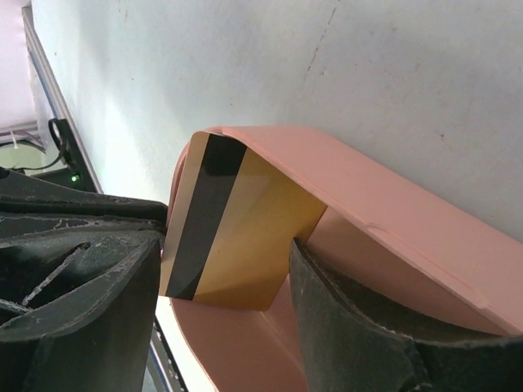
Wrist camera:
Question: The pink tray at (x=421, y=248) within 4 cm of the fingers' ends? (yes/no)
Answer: no

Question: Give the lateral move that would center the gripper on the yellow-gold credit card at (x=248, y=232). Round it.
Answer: 1 cm to the right

